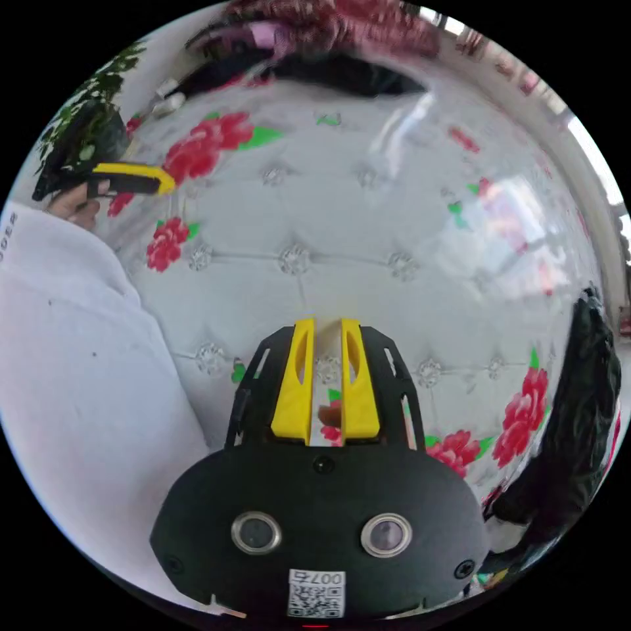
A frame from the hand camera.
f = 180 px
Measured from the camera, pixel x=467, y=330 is 16.3 cm away.
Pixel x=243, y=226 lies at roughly 16.9 cm from the camera.
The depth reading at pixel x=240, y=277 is 16.5 cm.
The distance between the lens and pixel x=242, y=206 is 17.1 cm.
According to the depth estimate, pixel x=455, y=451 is 14.9 cm from the camera.
